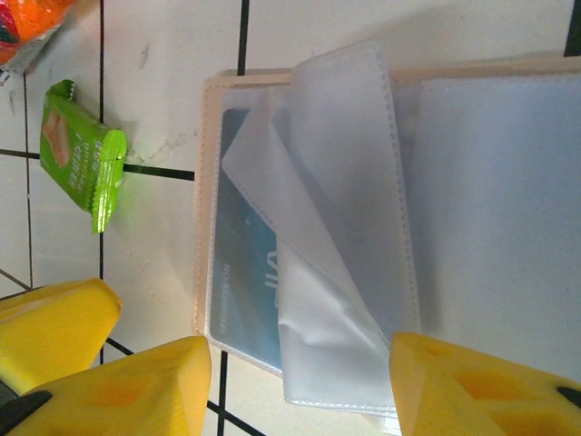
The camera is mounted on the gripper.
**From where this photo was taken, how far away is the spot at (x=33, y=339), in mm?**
It's about 106 millimetres away.

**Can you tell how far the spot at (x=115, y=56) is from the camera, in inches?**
That's 7.0 inches.

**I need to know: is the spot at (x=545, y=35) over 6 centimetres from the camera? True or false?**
true

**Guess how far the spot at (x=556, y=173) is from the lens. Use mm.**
Its depth is about 79 millimetres.

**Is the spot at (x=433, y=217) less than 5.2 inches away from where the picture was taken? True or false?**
true

